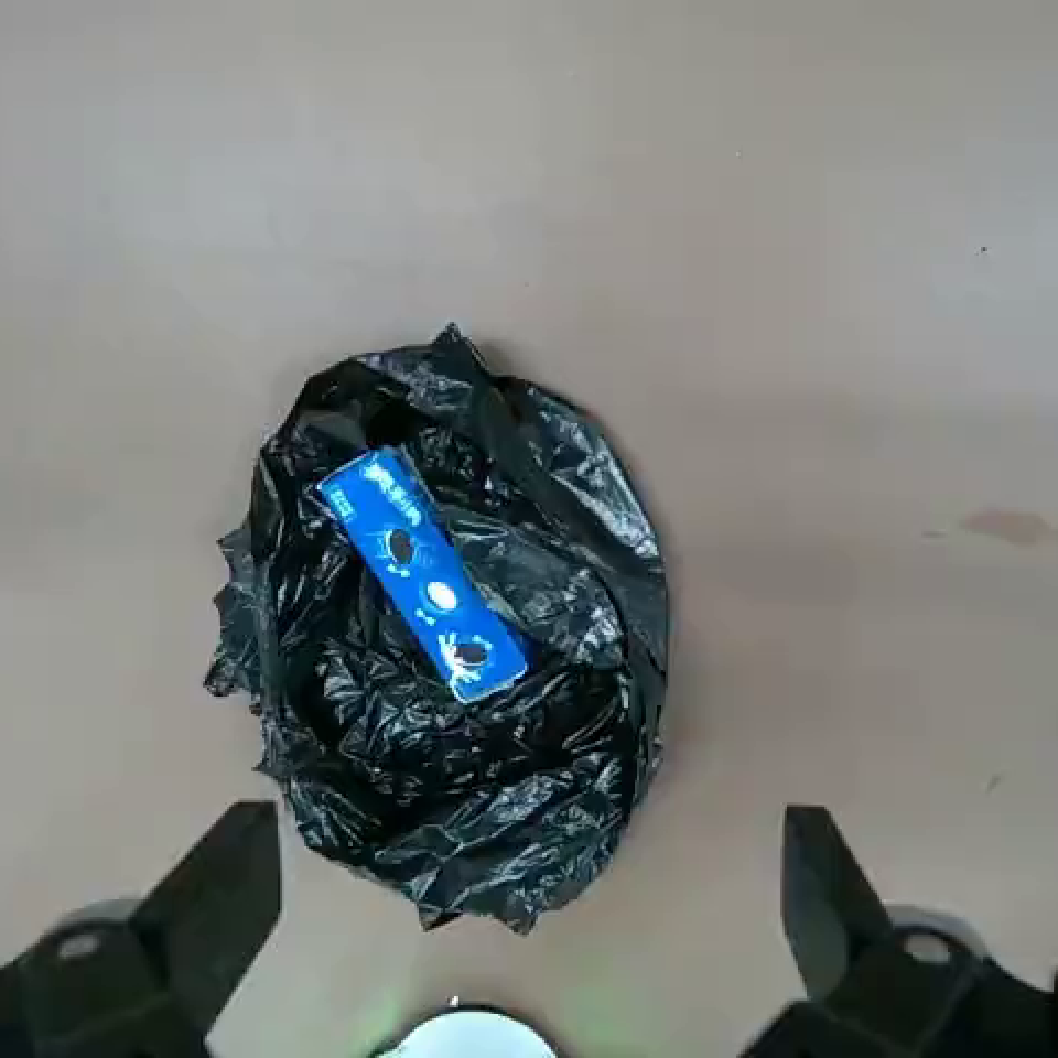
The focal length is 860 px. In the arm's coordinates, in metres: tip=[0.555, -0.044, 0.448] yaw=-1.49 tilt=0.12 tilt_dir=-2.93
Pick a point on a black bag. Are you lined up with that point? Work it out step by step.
Black bag: pixel (448, 686)
Spot straight below the gripper: (569, 465)
Error right in the image ≈ -0.082 m
Error up in the image ≈ -0.146 m
Image right, in the arm's axes = (cos(yaw), sin(yaw)) = (cos(-1.49), sin(-1.49)) = (0.081, -0.997)
Image up, in the arm's axes = (-sin(yaw), cos(yaw)) = (0.997, 0.081)
Move = error right * image right + error up * image up = -0.082 * (0.081, -0.997) + (-0.146) * (0.997, 0.081) = (-0.152, 0.070) m
New position = tip + move = (0.555, -0.044) + (-0.152, 0.070) = (0.403, 0.026) m
Length of the move = sqrt((-0.152)^2 + 0.070^2) = 0.167 m
Lined up (within 0.02 m)? 0.167 >= 0.02, so no
